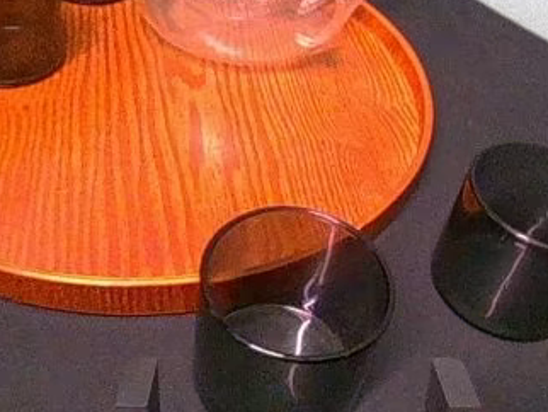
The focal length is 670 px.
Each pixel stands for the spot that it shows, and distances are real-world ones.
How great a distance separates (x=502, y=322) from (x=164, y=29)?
25.2cm

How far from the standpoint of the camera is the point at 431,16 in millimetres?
485

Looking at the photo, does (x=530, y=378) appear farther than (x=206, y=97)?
No

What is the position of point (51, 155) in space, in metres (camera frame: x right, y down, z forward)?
(-0.110, -0.025, 0.330)

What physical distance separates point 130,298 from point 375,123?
0.182 metres

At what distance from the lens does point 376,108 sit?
0.390 m

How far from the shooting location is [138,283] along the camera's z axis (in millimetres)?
260

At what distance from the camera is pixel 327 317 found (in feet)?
0.905

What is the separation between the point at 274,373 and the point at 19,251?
13.8 cm

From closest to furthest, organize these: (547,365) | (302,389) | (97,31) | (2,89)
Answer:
(302,389)
(547,365)
(2,89)
(97,31)

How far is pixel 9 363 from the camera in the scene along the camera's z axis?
0.251 metres

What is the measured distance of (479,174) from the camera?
0.287 m

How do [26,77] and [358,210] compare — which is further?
[26,77]

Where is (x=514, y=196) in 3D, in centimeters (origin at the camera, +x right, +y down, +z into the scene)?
(11.1, -0.4, 31.0)

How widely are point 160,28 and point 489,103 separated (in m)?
0.206

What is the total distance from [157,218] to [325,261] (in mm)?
90

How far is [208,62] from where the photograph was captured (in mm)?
405

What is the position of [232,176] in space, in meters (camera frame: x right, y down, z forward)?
(-0.021, -0.015, 0.335)

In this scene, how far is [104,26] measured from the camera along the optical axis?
422 mm

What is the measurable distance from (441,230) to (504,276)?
6.5 cm

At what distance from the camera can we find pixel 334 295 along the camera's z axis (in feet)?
0.877

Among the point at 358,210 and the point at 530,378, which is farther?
the point at 358,210

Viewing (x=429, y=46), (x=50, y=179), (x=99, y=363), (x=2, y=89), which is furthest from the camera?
(x=429, y=46)
